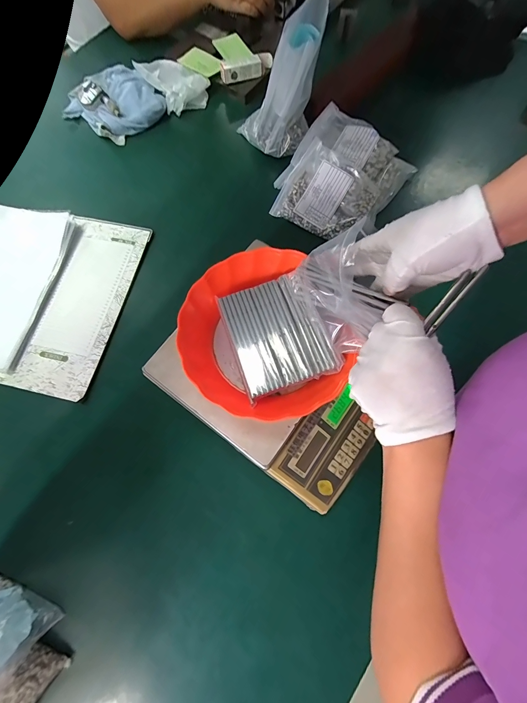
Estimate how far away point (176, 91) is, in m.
0.659
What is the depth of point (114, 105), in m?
0.644
